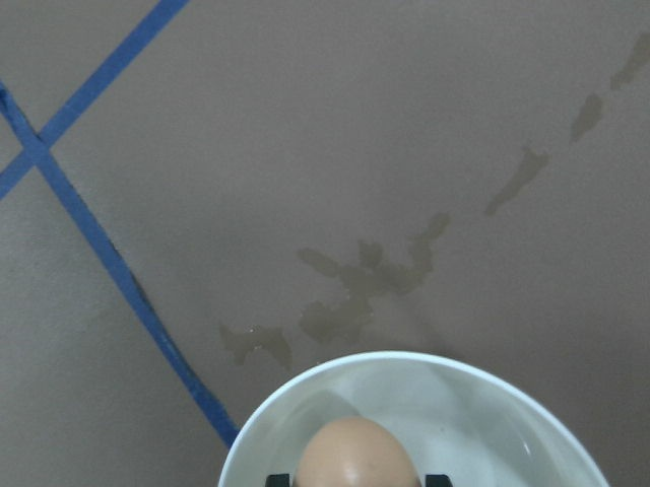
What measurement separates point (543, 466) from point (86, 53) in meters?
0.250

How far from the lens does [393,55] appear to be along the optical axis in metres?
0.181

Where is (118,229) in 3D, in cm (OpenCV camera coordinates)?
(-9.4, -0.7, 21.4)

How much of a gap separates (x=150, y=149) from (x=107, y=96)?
1.31 inches

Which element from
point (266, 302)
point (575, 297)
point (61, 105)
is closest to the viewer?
point (575, 297)

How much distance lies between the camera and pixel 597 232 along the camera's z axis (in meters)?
0.166

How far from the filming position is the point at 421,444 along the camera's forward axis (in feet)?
0.591

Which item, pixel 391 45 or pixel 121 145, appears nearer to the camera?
pixel 391 45

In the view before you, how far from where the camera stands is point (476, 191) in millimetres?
175

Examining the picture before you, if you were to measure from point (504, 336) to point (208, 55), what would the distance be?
164 mm

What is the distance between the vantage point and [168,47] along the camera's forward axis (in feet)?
0.672

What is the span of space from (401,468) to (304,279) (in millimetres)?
78

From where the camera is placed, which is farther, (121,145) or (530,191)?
(121,145)

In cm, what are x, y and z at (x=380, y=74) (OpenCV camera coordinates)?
(2.1, -6.6, 18.2)

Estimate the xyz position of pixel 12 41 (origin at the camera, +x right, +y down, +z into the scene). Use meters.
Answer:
(-0.150, -0.099, 0.225)

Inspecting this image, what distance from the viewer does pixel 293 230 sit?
193mm

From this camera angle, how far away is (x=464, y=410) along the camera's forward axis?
0.173m

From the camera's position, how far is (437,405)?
177mm

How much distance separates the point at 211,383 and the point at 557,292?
14.4 cm

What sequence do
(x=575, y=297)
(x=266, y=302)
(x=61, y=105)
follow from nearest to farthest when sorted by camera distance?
1. (x=575, y=297)
2. (x=266, y=302)
3. (x=61, y=105)

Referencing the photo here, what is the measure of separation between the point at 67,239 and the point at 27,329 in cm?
5.0

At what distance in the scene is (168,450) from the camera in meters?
0.212

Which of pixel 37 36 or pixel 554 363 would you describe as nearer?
pixel 554 363
